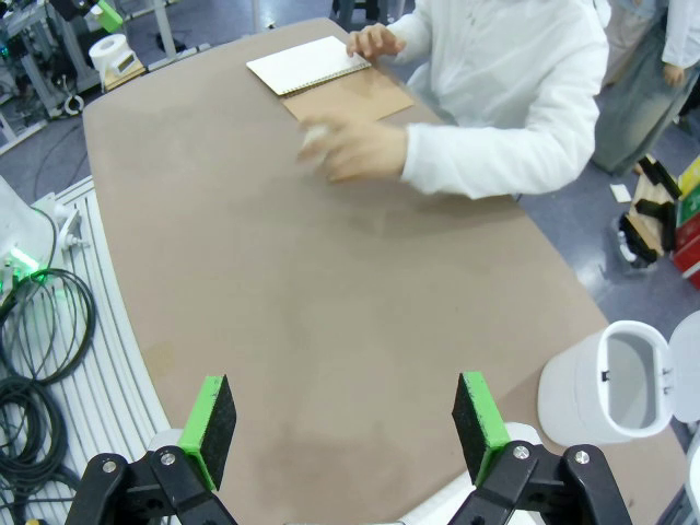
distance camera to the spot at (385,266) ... 53cm
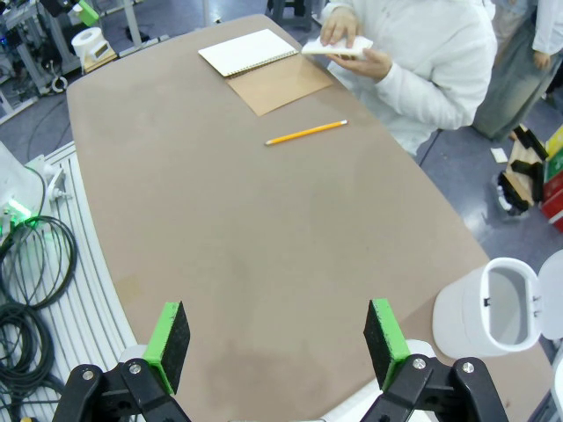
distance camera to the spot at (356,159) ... 59cm
